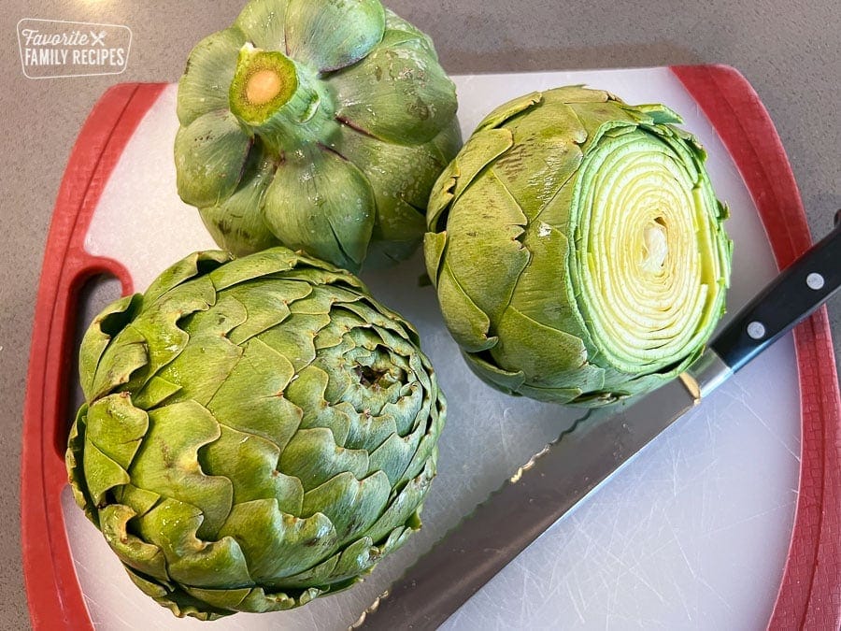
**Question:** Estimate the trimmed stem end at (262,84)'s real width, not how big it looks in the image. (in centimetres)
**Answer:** 2.4cm

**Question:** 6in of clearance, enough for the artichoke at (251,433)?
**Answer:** yes

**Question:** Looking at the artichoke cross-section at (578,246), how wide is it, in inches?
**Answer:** 3.8in

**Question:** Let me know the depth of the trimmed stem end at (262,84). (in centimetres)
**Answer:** 31.7cm

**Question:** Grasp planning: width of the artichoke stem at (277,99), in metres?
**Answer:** 0.026m

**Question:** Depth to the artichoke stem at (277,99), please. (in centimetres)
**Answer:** 31.5cm

